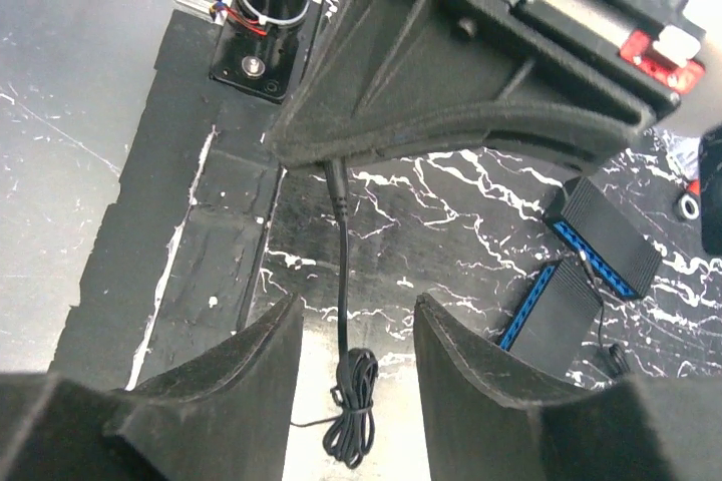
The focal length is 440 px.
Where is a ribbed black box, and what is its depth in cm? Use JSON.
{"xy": [585, 219], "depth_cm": 46.7}
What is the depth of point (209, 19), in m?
0.394
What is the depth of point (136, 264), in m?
0.331
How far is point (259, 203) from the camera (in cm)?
37.8
